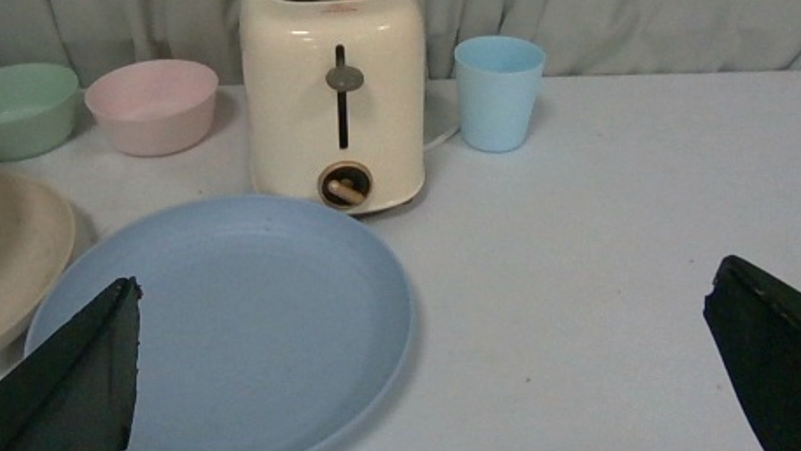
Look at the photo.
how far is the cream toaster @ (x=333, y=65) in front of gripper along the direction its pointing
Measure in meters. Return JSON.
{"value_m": 0.344}
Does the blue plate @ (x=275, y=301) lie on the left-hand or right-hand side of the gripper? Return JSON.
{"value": "left"}
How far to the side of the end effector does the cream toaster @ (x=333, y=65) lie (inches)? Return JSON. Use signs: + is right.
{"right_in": -0.5}
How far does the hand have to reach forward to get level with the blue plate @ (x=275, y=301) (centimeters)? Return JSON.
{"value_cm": 26.3}
